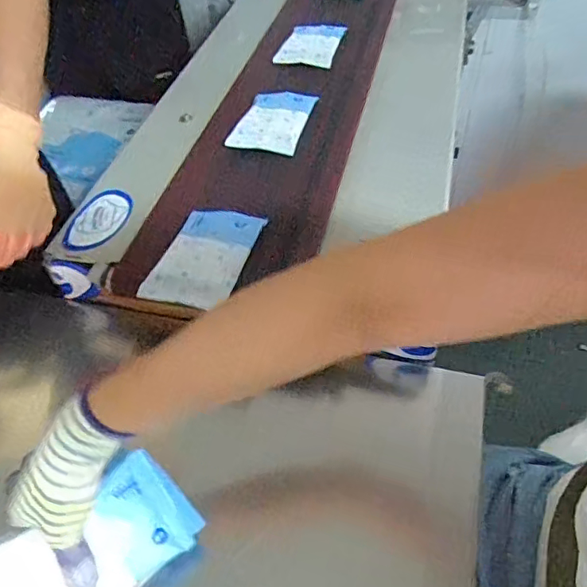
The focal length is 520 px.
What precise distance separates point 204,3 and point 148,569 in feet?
4.256

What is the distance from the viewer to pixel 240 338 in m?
0.342

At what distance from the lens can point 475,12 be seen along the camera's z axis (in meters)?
1.229

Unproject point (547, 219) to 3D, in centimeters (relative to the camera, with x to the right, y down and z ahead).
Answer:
(12.3, -3.5, 25.1)

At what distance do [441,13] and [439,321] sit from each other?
3.808 feet

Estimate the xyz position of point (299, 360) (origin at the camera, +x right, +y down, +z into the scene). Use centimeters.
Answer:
(0.4, 4.4, 34.5)

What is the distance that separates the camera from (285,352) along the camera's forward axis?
0.341m

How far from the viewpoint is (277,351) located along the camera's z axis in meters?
0.342

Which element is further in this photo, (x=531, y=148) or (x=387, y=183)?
(x=531, y=148)

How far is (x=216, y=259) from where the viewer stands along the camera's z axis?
20.19 inches

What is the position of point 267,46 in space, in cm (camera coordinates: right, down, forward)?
(-5.0, -47.4, 100.0)

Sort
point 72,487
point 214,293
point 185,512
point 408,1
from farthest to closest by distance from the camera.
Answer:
point 408,1 → point 214,293 → point 185,512 → point 72,487

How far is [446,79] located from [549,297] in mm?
1313

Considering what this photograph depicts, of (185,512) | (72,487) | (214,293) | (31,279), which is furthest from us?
(31,279)

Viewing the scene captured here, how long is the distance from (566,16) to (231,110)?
800mm

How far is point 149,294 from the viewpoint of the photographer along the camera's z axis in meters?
0.495

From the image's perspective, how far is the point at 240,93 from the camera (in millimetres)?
1054

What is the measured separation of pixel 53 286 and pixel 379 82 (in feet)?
3.538

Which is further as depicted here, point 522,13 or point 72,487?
point 522,13

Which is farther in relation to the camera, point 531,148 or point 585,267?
point 531,148

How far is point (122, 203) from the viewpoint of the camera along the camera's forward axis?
60.9 cm

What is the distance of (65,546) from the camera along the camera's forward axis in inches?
14.04

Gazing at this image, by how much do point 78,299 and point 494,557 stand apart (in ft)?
1.705
